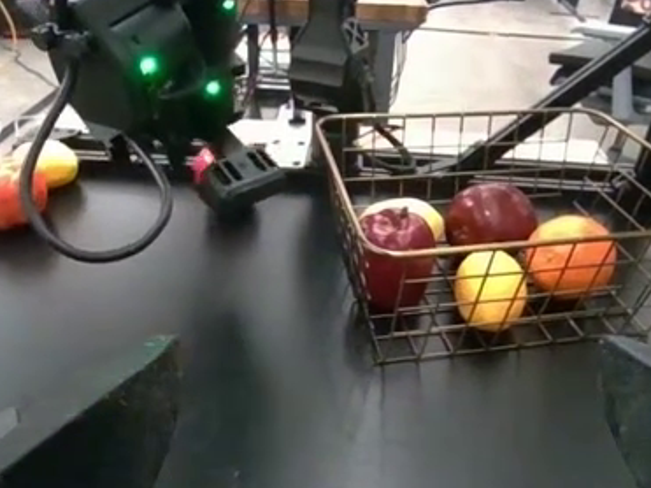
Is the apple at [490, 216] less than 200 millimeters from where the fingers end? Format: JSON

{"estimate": false}

